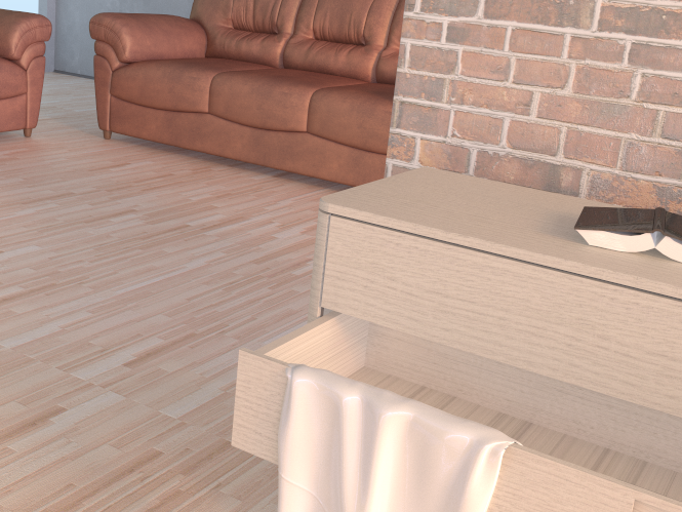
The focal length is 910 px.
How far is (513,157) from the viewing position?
1.65m

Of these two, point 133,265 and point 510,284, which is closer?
point 510,284

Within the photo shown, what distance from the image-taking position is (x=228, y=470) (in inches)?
69.2

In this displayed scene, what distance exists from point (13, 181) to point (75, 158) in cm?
55

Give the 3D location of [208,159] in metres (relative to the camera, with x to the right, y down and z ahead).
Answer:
(-0.66, -0.48, 4.51)

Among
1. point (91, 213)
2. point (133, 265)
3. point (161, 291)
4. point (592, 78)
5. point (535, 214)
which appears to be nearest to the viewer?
point (535, 214)

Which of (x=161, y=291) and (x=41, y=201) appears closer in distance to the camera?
(x=161, y=291)

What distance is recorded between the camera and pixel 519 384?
1.39 metres

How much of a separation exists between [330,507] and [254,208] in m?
2.59

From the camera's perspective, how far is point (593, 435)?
135 cm

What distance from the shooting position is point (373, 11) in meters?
4.58

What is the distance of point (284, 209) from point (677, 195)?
2.32 metres

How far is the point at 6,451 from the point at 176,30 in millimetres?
3527

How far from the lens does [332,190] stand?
4.14m

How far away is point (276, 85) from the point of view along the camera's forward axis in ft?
13.6

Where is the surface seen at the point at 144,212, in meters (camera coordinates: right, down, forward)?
(-0.75, -0.16, 3.44)

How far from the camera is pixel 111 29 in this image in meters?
4.52

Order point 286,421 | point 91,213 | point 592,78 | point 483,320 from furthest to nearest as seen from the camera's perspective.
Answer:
point 91,213, point 592,78, point 483,320, point 286,421

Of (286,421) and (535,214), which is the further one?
(535,214)

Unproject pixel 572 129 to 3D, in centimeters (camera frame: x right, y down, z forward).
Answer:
(40, -22, 159)

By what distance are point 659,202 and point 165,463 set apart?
1.02 meters

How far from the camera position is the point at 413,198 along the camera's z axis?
1.41 meters

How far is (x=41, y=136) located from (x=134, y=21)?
30.5 inches
